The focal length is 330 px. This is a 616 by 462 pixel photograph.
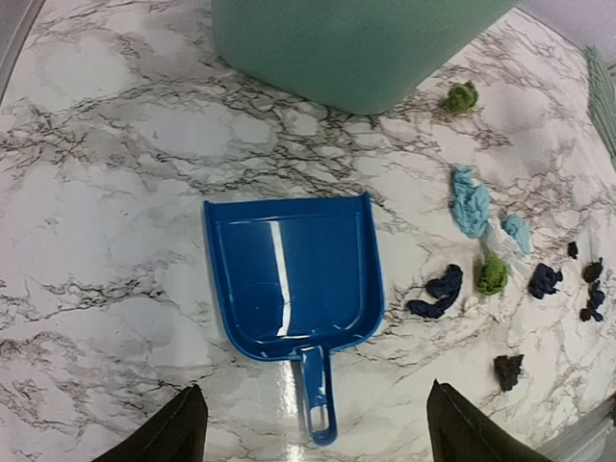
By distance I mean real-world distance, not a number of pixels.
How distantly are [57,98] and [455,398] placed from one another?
0.337 meters

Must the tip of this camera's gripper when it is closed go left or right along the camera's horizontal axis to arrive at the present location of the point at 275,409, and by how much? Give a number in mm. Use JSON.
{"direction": "left", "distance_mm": 30}

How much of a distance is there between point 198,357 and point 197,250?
0.253 feet

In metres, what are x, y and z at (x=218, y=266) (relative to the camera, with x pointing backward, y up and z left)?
(-0.213, -0.019, 0.065)

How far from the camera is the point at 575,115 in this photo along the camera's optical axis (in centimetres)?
40.3

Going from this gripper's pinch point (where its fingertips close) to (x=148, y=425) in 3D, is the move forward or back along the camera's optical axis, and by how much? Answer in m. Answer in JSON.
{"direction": "back", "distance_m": 0.025}

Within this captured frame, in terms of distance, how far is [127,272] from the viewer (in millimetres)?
206

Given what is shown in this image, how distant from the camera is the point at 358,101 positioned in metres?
0.244

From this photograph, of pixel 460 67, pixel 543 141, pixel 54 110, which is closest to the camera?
pixel 54 110

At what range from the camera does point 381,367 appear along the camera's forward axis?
0.808 ft

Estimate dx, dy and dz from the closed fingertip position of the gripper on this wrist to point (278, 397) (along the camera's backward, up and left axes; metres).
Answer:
(-0.129, -0.066, 0.027)

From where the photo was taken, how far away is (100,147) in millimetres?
212

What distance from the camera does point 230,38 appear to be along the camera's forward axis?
20.5 centimetres

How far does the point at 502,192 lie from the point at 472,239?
7.8 cm

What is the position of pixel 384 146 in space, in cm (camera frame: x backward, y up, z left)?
(-27.7, 8.1, -6.3)

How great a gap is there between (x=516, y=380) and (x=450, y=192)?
8.11 inches

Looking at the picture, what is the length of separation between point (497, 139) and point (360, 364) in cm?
28.7

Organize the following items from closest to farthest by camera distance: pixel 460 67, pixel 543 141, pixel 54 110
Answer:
pixel 54 110 → pixel 460 67 → pixel 543 141

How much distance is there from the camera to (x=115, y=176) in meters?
0.213

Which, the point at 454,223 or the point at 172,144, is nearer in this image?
the point at 172,144

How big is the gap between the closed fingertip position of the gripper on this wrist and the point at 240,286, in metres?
0.142

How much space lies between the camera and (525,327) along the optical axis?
0.970ft

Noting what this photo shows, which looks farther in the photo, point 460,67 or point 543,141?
point 543,141

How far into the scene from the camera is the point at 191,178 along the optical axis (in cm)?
22.9

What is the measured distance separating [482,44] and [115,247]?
0.487 m

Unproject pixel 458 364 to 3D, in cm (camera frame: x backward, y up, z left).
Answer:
(-26.6, -11.8, -13.4)
